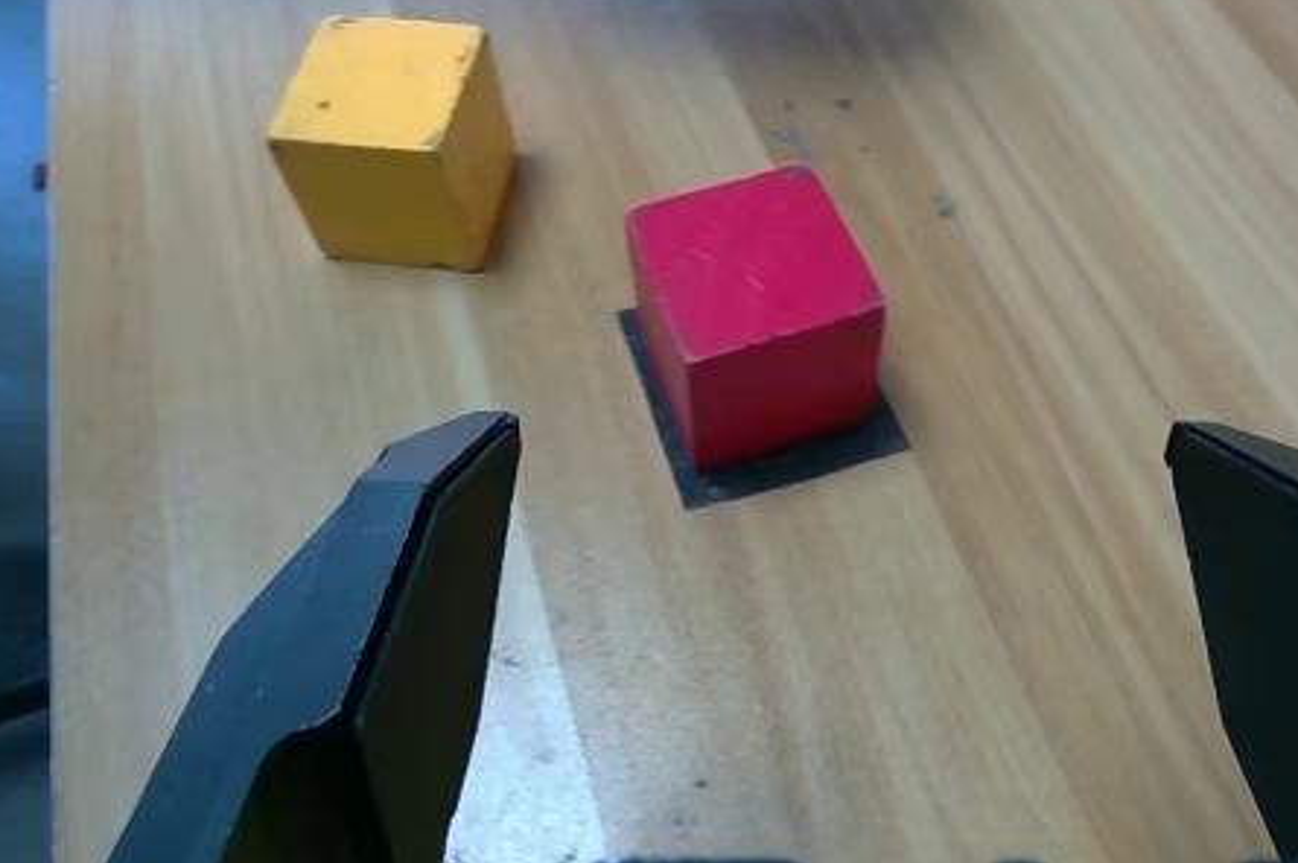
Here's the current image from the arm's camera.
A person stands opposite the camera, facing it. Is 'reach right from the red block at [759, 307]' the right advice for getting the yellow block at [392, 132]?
yes
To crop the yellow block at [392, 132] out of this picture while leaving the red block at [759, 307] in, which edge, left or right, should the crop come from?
left
